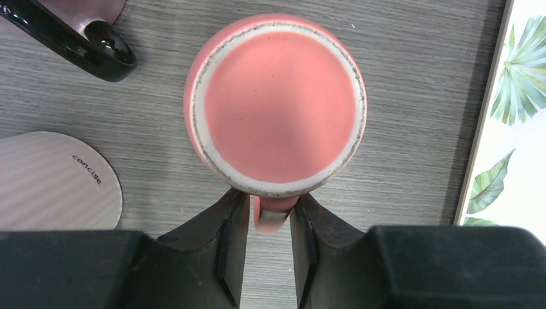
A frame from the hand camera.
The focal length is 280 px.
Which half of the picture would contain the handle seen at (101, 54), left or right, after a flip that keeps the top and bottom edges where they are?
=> Right
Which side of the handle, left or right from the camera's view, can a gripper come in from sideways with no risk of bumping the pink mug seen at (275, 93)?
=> Left
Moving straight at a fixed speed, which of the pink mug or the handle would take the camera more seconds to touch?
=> The handle
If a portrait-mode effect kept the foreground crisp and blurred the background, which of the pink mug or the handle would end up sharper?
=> The pink mug
